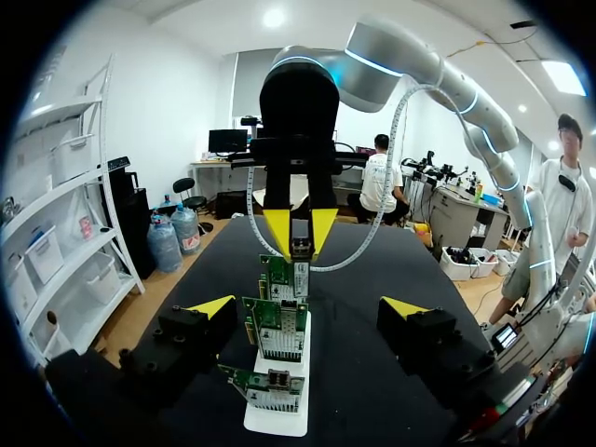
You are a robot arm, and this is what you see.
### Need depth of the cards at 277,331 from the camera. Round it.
Approximately 19 centimeters.

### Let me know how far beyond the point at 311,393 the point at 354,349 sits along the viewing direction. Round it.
The point at 354,349 is farther by 7 centimeters.

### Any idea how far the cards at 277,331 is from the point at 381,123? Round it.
Estimated: 304 centimeters.

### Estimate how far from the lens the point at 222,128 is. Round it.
It's 268 centimeters away.

